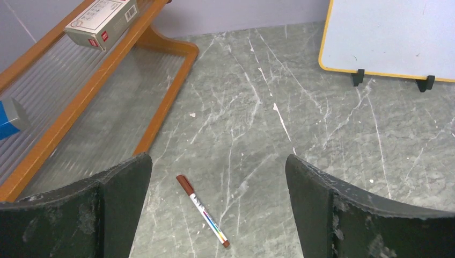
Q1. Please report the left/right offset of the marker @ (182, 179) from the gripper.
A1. Left 2.9 inches.

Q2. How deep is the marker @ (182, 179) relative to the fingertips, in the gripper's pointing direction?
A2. 4.3 inches.

